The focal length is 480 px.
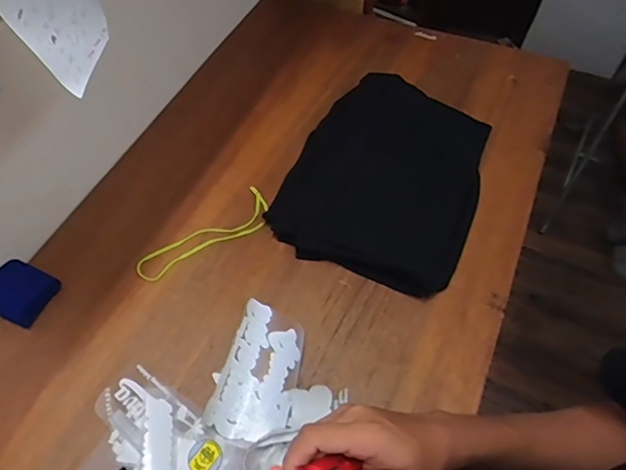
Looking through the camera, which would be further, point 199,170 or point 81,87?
point 199,170

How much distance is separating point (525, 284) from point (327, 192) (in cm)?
115.2

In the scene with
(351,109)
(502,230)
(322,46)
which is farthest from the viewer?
(322,46)

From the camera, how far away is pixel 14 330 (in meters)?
0.878

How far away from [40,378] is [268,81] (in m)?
0.894

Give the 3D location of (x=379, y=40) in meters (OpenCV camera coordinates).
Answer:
(0.186, -0.555, 1.394)

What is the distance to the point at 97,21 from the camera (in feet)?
1.783

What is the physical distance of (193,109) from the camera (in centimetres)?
122.9

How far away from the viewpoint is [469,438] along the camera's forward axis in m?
0.389

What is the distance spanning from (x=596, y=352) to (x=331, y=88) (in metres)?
1.325

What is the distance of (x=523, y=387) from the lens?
166.8cm

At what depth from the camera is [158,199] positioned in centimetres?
105.7

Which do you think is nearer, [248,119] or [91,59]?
[91,59]

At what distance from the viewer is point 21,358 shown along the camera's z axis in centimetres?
85.5

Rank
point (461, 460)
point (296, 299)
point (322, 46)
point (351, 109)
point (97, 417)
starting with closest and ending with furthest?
1. point (461, 460)
2. point (97, 417)
3. point (296, 299)
4. point (351, 109)
5. point (322, 46)

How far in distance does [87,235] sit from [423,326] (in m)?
0.711

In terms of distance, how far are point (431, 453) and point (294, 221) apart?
700mm

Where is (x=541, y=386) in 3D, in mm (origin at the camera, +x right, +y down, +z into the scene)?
(763, 506, 1672)

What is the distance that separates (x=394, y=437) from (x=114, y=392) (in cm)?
64.4

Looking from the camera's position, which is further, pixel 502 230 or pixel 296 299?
pixel 502 230

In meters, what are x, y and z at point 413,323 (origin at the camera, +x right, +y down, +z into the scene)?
(0.186, 0.165, 0.920)

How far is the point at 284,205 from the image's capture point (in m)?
1.045

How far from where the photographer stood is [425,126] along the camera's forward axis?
112.0 centimetres
